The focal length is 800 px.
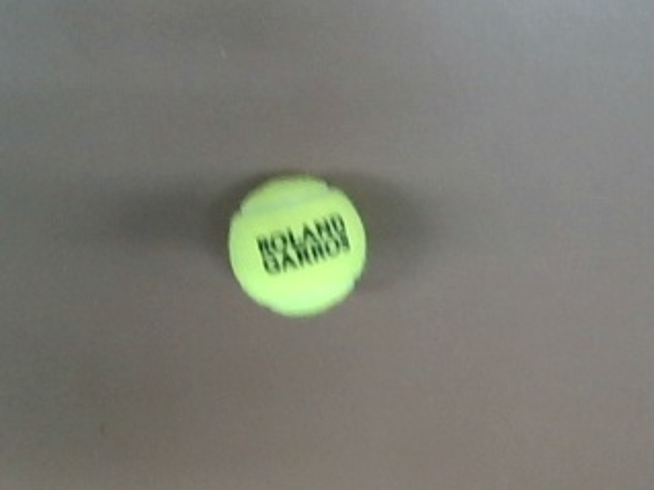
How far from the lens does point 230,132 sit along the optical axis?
0.419 m

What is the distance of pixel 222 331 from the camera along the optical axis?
458 mm

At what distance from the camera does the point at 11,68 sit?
0.418 metres

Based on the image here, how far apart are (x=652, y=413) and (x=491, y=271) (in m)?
0.134

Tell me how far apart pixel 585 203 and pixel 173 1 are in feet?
0.774

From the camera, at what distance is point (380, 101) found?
16.01 inches

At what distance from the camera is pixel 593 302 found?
0.432 meters

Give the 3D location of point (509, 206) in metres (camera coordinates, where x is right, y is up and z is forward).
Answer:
(0.098, 0.021, 0.419)

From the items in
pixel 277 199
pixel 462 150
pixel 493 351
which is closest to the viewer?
pixel 277 199

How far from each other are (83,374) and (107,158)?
0.425ft

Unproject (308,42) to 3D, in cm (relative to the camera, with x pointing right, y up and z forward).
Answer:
(-0.9, 10.2, 40.0)

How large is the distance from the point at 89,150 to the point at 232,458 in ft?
0.648

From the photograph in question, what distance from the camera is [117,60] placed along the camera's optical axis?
0.412 m

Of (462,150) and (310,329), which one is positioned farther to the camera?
(310,329)

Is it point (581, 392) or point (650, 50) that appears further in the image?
point (581, 392)

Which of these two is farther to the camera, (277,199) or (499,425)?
(499,425)

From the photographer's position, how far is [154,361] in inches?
18.40

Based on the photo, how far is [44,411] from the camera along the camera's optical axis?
484mm

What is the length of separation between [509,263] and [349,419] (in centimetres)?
13.3

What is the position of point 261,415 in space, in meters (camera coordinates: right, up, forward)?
(-0.037, -0.099, 0.474)

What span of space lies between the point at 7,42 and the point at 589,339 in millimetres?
347

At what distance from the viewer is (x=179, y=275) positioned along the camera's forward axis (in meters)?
0.448

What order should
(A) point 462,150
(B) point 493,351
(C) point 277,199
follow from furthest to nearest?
(B) point 493,351 > (A) point 462,150 > (C) point 277,199
